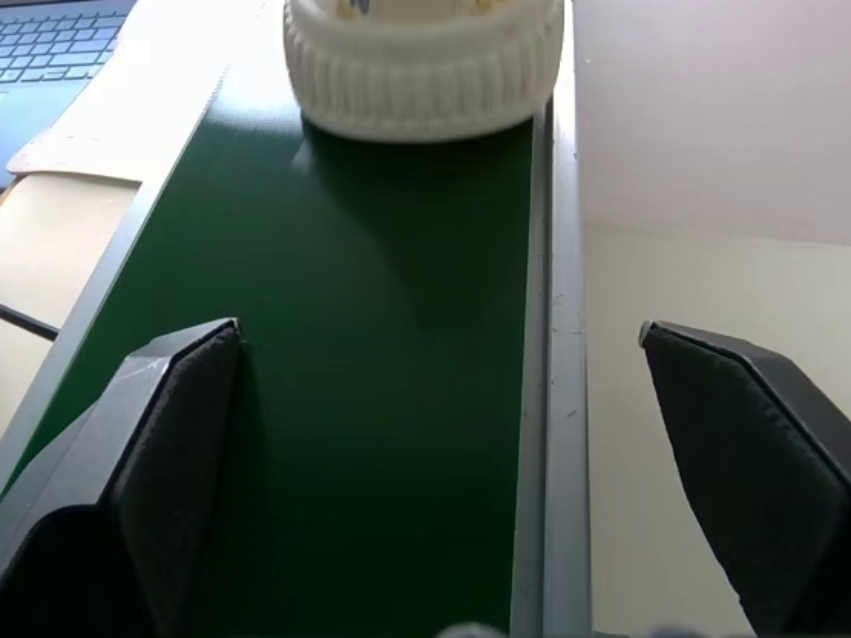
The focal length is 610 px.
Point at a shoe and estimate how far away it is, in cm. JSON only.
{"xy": [417, 40], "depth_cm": 11.6}
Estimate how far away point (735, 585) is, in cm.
7.5
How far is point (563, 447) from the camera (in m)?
0.092
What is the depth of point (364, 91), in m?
0.125
